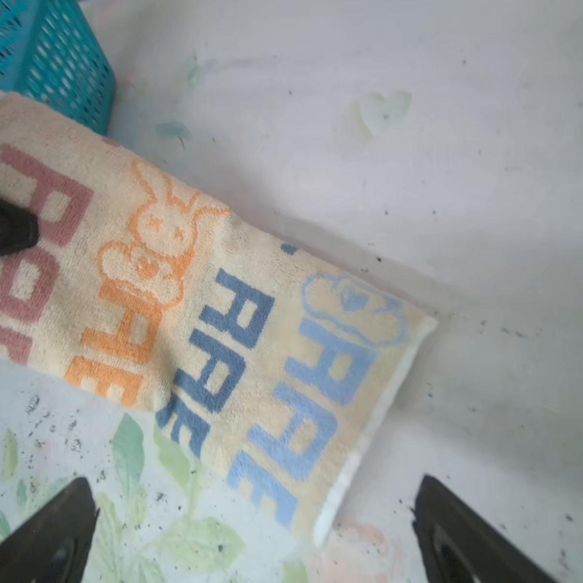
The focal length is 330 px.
In the gripper's own frame, what is the left/right and up/down move toward the lettered towel at 161,304? Measure in m.
=> left by 0.054 and up by 0.001
From the fingertips, how far forward (along the gripper axis) is the lettered towel at 161,304? Measure in m.
=> 0.115
